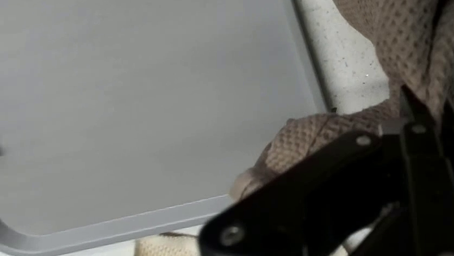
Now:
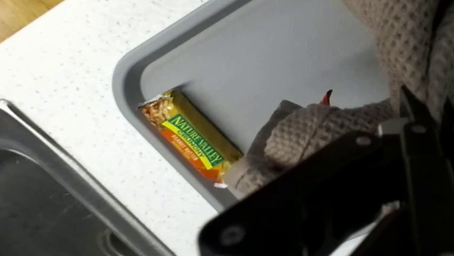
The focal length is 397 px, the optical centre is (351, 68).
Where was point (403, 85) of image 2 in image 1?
on the gripper
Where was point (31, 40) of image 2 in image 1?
out of view
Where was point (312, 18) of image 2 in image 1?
[73, 19]
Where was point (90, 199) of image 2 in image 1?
out of view
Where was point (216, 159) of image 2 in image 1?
out of view
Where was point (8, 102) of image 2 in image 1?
out of view
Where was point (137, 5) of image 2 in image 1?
out of view
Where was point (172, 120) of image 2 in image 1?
out of view
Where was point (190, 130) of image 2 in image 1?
out of view
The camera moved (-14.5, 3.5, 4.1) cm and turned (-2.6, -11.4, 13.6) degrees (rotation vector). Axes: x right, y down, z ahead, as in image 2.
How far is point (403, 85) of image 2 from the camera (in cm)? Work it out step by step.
In image 1: it moves with the camera, so can't triangulate
Estimated depth ≈ 14.7 cm
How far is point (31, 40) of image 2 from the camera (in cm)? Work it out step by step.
In image 1: out of view, so can't triangulate
Estimated depth ≈ 38.5 cm
